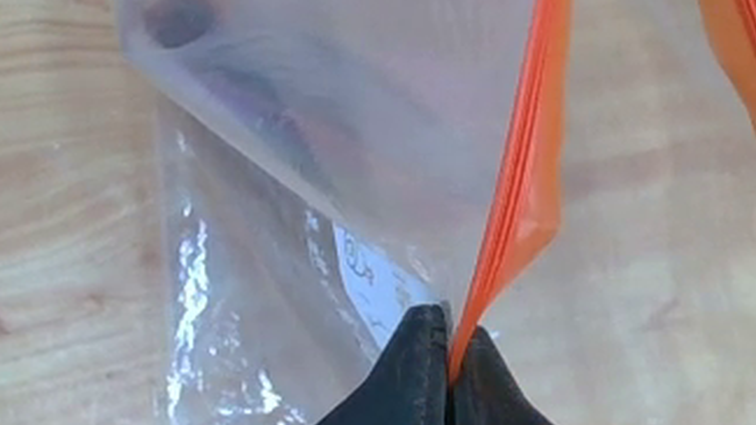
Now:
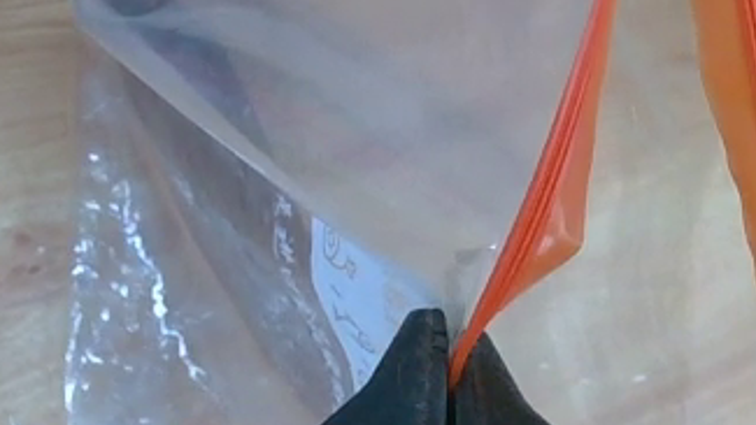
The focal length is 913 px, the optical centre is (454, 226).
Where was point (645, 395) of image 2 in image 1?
out of view
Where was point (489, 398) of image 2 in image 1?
on the gripper
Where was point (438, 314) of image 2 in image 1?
on the gripper
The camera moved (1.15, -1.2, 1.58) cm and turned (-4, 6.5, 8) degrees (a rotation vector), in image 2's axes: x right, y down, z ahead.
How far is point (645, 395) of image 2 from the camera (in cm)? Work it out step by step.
In image 1: out of view, so can't triangulate
Depth by eye ≈ 39.0 cm
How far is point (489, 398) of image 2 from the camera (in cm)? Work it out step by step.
In image 1: it moves with the camera, so can't triangulate
Depth by eye ≈ 10.6 cm
